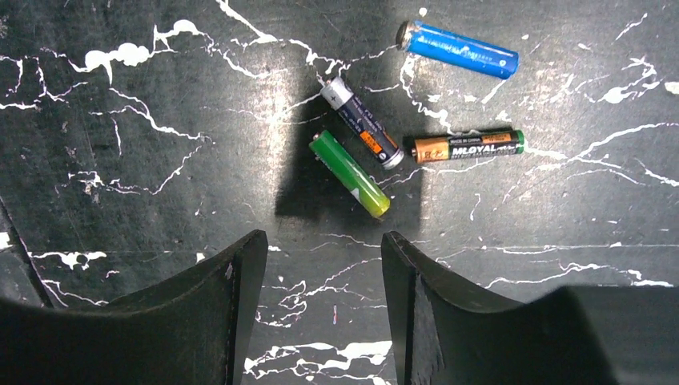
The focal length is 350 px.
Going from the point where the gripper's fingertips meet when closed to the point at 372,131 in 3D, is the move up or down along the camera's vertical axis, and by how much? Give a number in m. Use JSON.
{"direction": "up", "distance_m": 0.043}

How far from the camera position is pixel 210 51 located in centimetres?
13.9

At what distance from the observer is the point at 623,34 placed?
126mm

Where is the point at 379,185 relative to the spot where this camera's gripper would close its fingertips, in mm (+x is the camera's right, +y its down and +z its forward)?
(26, -22, 6)

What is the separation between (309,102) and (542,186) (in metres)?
0.11

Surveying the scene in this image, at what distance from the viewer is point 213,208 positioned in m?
0.17

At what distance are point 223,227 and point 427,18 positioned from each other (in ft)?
0.42

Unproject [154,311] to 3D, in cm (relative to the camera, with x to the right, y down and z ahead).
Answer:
(-3.3, 2.0, 6.1)

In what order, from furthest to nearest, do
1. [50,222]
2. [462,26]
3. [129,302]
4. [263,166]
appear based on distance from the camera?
[50,222], [263,166], [462,26], [129,302]

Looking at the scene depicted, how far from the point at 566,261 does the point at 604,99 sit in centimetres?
7.5

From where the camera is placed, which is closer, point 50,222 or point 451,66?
point 451,66

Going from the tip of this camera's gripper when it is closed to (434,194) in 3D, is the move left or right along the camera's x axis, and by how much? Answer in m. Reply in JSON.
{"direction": "right", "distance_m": 0.050}

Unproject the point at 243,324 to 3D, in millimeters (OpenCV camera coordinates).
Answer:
(-31, 41, 111)

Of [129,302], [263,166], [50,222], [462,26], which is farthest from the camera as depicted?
[50,222]

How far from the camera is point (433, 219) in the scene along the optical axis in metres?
0.16

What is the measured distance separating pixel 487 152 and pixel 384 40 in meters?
0.06

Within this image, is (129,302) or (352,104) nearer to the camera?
(129,302)

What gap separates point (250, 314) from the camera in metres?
0.12

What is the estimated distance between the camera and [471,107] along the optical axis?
14.0cm

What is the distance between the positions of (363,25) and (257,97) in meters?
0.05

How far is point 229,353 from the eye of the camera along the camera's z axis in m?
0.10

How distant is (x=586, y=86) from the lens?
13.3 centimetres

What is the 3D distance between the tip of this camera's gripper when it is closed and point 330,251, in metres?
0.02

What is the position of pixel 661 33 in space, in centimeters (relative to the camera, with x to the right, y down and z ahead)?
(11.6, -5.9, 12.5)

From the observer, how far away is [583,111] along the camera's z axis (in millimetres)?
137

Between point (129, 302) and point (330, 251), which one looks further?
point (330, 251)

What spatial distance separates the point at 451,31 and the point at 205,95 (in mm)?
102
